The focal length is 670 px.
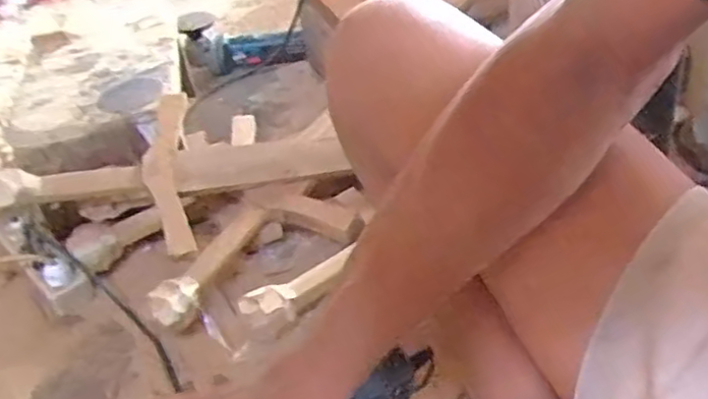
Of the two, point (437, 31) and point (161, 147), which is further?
point (161, 147)

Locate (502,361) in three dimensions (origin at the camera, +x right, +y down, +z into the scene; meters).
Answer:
(0.094, 0.103, 0.429)

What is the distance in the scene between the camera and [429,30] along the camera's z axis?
1.527 feet

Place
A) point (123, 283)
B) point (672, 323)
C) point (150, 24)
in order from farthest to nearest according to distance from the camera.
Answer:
point (150, 24) > point (123, 283) > point (672, 323)

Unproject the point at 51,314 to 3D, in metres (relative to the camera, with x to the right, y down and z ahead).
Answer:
(-0.388, 0.147, 0.865)

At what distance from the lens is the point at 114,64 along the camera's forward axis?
1.018m

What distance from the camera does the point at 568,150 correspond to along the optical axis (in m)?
0.360

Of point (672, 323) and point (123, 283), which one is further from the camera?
point (123, 283)

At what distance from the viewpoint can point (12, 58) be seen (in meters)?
1.553

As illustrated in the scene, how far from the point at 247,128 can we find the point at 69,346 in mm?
384

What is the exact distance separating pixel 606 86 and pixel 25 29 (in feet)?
5.673

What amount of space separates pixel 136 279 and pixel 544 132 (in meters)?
0.699

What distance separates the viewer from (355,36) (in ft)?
1.498

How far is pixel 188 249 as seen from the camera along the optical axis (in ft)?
2.726

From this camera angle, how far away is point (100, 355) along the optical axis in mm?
856

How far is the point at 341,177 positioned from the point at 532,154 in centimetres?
52.1

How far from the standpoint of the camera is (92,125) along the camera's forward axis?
89.1 cm

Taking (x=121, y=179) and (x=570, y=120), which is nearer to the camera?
(x=570, y=120)

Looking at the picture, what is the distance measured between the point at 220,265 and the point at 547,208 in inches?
21.04

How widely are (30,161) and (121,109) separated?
0.446ft

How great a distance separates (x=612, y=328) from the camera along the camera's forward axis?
360 mm

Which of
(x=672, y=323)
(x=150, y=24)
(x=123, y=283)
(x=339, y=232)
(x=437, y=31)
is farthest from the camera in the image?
(x=150, y=24)

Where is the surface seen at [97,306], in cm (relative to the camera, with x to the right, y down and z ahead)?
(-33.4, 13.9, 87.6)
